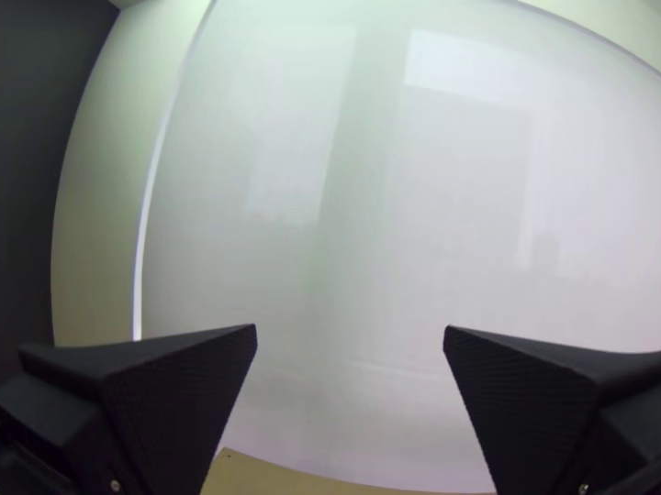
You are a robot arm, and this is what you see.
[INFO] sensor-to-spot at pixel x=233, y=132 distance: 709 millimetres
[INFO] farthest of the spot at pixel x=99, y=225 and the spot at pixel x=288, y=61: The spot at pixel x=99, y=225
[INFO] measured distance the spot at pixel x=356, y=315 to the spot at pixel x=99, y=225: 819 millimetres
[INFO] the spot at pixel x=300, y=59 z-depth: 683 millimetres
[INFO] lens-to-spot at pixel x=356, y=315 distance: 652 millimetres
